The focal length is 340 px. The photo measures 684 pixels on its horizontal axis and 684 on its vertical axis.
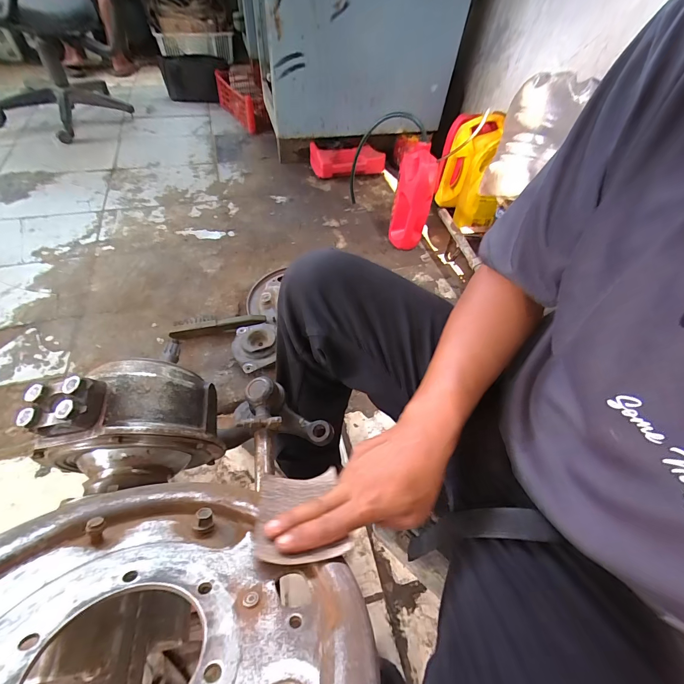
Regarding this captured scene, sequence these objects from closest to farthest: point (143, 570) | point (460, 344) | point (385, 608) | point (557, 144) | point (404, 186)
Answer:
point (143, 570) < point (460, 344) < point (385, 608) < point (557, 144) < point (404, 186)

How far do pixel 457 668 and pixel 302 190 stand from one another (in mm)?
1363

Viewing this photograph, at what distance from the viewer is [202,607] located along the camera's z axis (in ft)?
0.78

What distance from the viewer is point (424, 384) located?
0.34 metres

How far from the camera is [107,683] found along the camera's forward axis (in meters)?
0.28

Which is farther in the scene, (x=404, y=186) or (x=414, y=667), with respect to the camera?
(x=404, y=186)

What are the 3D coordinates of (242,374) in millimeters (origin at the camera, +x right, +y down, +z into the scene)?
(-236, 76, 801)

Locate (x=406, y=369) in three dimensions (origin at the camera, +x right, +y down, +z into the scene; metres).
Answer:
(0.076, 0.032, 0.400)

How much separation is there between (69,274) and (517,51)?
1.49m

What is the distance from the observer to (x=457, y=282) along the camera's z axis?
1048 millimetres

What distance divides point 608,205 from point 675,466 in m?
0.17

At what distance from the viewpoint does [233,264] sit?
41.76 inches

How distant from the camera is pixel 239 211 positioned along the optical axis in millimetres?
1207

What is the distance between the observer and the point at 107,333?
2.847ft

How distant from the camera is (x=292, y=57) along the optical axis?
3.350 feet

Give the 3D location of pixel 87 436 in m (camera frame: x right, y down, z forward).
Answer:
(-0.253, 0.093, 0.336)

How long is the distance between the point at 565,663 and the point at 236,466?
1.980 ft

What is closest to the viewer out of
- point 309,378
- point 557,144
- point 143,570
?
point 143,570

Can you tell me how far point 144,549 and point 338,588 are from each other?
16.2 centimetres

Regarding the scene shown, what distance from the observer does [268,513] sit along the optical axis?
1.028 feet

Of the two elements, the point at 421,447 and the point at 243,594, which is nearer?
the point at 243,594

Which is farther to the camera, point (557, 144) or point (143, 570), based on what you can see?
point (557, 144)

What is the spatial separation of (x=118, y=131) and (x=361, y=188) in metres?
1.17
